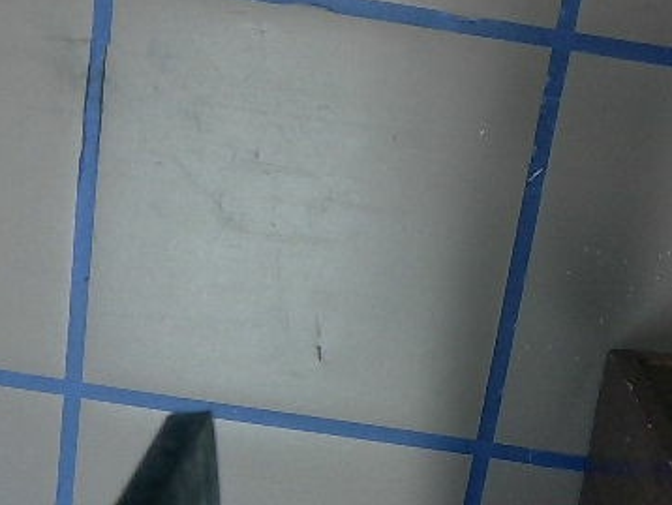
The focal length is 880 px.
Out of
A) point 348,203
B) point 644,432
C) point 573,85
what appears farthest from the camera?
point 348,203

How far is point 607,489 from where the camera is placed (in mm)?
458

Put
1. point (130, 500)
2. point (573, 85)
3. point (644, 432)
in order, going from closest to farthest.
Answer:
point (130, 500), point (644, 432), point (573, 85)

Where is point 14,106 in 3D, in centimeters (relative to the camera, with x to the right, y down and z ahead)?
(-17.1, -7.8, 48.2)

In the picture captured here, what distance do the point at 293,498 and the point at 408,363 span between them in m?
0.11

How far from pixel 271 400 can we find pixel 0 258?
0.17m

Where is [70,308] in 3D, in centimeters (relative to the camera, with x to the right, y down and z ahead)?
(-14.8, 3.1, 51.1)

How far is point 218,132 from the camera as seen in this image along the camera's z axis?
1.557 ft

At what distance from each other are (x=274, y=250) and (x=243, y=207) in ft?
0.10

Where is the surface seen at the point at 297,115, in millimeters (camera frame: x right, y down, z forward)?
(-20, -73, 468)

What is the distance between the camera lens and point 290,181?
47.8cm

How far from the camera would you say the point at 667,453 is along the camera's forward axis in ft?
1.23

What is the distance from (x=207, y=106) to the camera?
1.546 ft

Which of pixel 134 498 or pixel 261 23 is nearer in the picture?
pixel 134 498

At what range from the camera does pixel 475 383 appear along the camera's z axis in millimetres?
501

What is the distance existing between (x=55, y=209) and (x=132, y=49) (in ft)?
0.32

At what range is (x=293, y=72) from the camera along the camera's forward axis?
461 millimetres

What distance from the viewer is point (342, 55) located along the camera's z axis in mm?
457

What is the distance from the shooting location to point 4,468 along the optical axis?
1.783 ft

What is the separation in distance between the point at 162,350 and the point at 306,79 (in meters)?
0.17

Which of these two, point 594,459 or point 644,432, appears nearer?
point 644,432

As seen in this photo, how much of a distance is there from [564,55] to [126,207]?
24.9 cm
